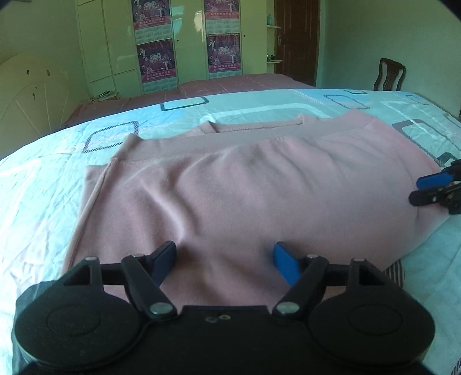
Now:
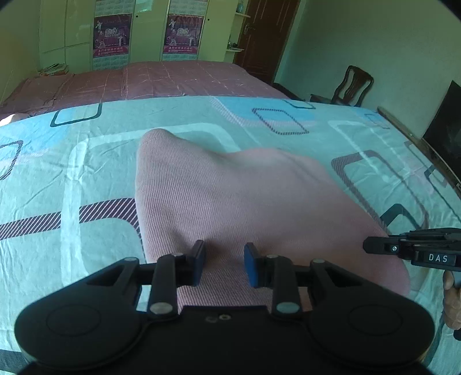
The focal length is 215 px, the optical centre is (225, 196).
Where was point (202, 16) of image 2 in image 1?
[237, 33]
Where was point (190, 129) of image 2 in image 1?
[289, 107]
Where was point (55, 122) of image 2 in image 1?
[165, 108]
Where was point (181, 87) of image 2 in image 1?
hidden
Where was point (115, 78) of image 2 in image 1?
[174, 97]
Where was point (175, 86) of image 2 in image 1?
hidden
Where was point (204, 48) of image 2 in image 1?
[246, 63]
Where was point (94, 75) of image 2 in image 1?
[151, 97]
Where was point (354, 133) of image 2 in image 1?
[402, 109]
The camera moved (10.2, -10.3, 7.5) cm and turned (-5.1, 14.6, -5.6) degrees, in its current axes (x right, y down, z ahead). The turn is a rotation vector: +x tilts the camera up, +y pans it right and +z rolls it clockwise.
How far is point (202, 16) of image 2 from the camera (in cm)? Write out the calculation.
Same point in image 1: (237, 33)
Lens distortion: too large to triangulate
Depth by eye: about 162.9 cm
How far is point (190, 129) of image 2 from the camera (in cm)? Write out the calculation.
Same point in image 1: (289, 107)
Lens distortion: too large to triangulate
Depth by eye: about 32.7 cm
